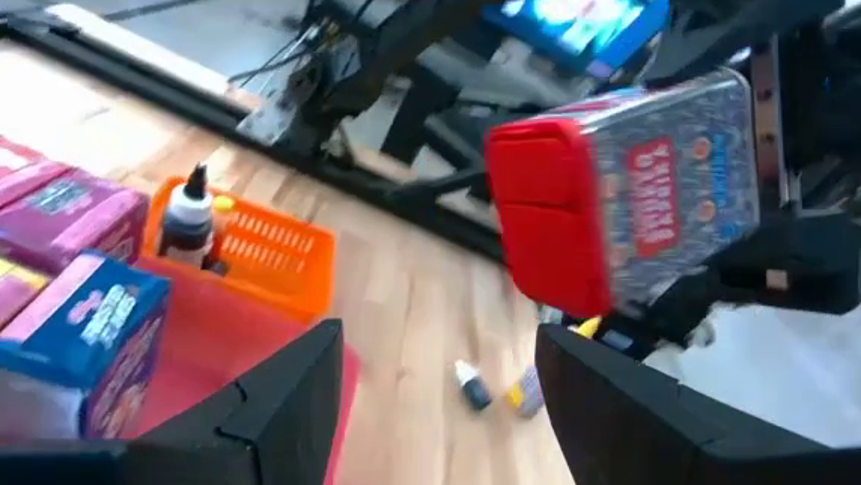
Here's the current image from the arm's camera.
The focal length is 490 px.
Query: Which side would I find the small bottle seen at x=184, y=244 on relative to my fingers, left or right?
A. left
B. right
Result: A. left
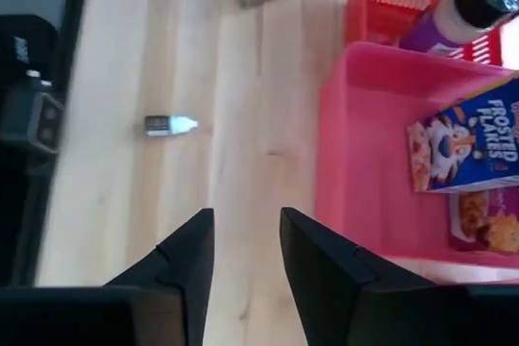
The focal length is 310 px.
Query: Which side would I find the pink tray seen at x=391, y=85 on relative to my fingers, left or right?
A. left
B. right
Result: B. right
